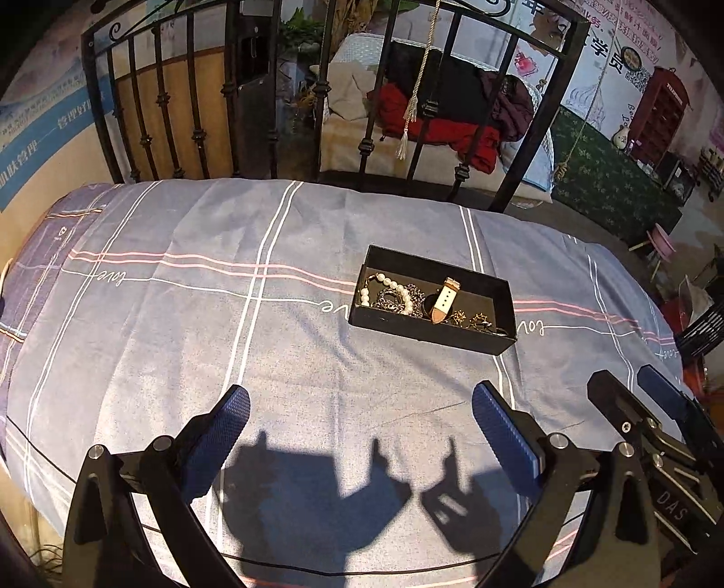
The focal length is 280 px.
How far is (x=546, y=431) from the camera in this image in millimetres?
252

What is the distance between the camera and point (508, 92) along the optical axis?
37.15 inches

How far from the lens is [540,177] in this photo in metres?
0.92

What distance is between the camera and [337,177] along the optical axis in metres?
1.12

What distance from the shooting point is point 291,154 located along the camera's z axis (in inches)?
54.57

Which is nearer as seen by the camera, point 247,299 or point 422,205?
point 247,299

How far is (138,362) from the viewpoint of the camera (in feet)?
0.76

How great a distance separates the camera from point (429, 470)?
23.1 centimetres

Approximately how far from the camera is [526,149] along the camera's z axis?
451 millimetres

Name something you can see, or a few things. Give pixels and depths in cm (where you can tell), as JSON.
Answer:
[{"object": "black open box", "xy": [493, 282], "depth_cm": 34.6}, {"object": "black iron bed rail", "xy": [371, 113], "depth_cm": 47.5}, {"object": "tan strap", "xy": [445, 300], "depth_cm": 29.1}, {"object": "pearl bracelet", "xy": [389, 286]}, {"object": "grey-blue bedspread", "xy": [226, 326], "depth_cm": 28.5}]

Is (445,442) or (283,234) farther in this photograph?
(283,234)

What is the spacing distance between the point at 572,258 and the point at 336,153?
2.917 feet

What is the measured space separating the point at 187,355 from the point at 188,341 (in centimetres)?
1.7

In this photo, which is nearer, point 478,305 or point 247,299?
point 247,299

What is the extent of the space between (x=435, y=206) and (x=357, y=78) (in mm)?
992

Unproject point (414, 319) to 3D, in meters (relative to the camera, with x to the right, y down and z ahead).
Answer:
(0.056, 0.016, 0.288)

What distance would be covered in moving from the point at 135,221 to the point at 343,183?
3.031 feet

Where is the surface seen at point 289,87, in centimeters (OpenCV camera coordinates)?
(-47.2, -142.6, 136.5)
